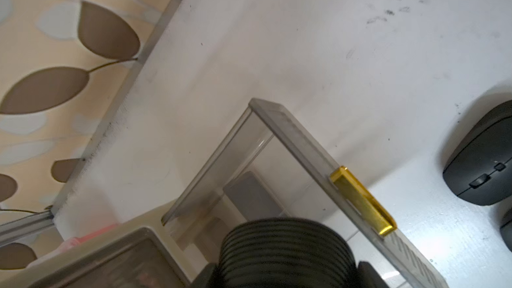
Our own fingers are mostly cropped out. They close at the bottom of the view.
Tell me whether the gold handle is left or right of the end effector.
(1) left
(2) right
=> 2
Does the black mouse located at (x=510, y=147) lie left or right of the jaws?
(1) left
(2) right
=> 2
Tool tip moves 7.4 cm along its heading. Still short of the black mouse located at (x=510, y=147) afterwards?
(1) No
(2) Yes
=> 2
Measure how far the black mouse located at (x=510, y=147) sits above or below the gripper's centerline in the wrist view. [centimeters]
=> Up: 0.8 cm.
